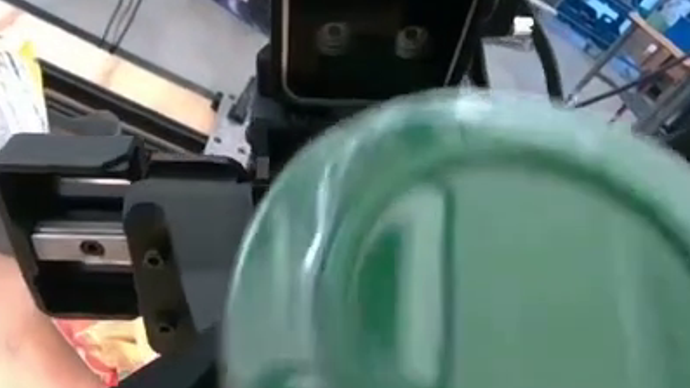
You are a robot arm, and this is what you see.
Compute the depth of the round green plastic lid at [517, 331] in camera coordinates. 6.9 centimetres
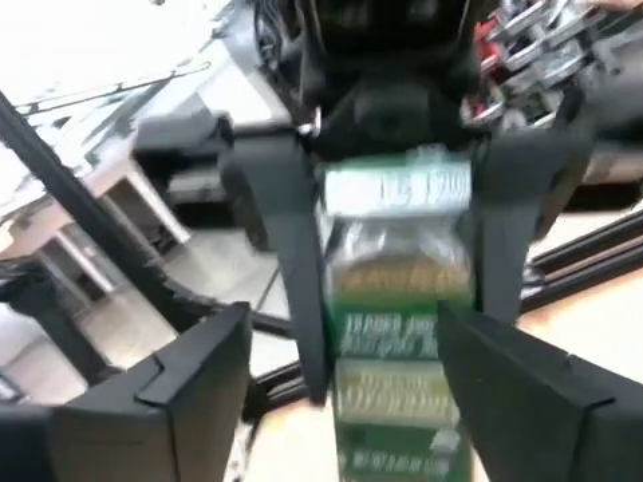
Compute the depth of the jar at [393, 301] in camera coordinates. 12.0 centimetres
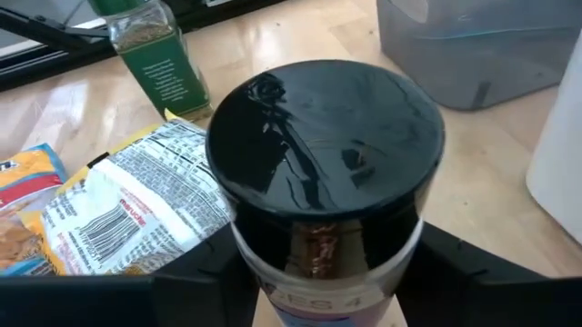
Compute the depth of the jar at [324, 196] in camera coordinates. 4.8 centimetres
